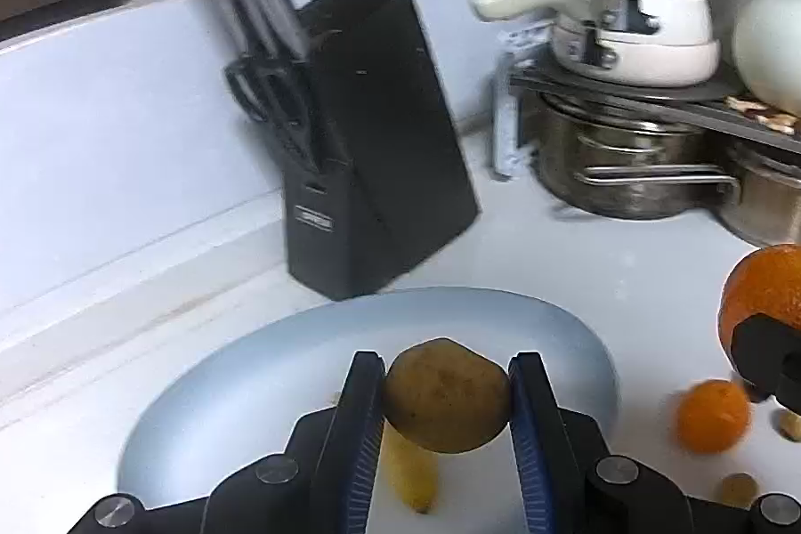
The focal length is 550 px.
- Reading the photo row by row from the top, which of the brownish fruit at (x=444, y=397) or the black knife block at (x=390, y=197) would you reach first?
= the black knife block
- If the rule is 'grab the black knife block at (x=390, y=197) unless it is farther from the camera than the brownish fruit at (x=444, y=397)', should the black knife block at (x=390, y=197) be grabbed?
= no
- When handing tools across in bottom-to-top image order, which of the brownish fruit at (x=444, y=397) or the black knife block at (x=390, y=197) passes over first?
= the brownish fruit
